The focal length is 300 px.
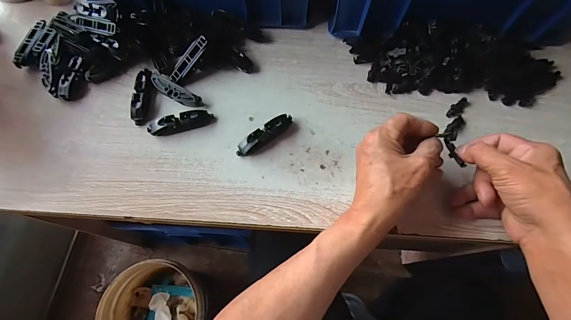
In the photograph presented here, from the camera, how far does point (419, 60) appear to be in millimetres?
406

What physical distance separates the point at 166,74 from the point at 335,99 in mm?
236

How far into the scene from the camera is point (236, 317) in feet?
0.919

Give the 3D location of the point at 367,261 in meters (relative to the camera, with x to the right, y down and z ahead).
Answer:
(0.284, 0.355, 1.073)

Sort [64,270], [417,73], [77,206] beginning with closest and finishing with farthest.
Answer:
[77,206]
[417,73]
[64,270]

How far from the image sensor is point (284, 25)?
45.5cm

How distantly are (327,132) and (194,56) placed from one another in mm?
204

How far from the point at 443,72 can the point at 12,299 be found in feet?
4.544

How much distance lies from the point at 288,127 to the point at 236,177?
0.094 m

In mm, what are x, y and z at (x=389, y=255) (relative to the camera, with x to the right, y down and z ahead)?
(360, 329, 1068)

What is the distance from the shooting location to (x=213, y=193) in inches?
14.36

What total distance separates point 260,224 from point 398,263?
2.844 ft

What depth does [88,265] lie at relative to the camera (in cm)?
102.9

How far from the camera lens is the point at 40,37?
0.427m

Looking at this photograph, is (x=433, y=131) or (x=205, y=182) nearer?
(x=433, y=131)

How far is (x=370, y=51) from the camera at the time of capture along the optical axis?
0.432 metres

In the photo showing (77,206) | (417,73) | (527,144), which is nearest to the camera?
(527,144)

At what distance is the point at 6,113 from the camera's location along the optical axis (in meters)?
0.405

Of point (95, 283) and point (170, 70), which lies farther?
point (95, 283)

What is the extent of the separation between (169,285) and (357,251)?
844mm

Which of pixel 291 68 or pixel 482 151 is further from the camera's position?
pixel 291 68

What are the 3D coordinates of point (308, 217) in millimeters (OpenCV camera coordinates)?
(27, 67, 355)

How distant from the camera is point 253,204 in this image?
0.360m
